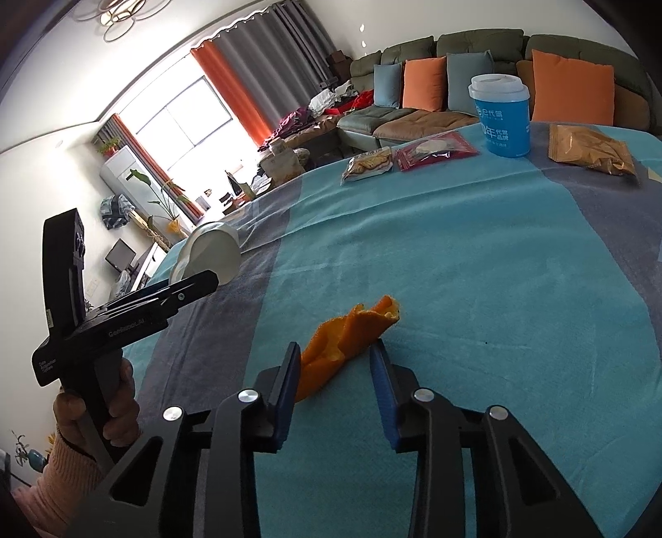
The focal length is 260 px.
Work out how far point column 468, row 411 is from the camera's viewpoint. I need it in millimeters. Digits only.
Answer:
71
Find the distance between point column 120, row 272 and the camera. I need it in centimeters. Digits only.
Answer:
205.7
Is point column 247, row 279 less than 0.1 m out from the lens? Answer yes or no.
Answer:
no
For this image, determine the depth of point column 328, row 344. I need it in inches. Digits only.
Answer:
5.2
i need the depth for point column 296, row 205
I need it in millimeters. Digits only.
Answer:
281
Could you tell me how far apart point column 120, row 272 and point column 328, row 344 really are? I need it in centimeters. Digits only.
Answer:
303.4
